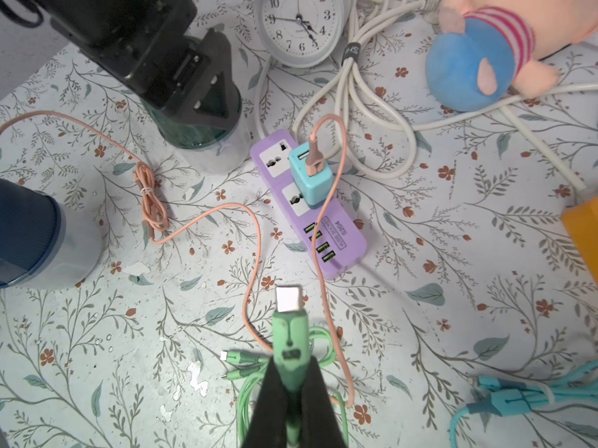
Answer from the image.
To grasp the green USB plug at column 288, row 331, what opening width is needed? Around 0.011 metres.
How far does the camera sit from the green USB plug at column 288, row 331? Around 0.076 metres.
